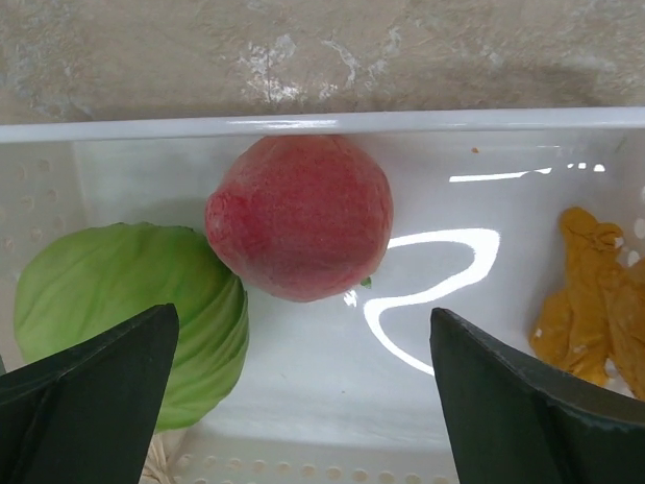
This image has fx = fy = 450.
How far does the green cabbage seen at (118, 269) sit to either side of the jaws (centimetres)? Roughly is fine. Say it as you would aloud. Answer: Seven centimetres left.
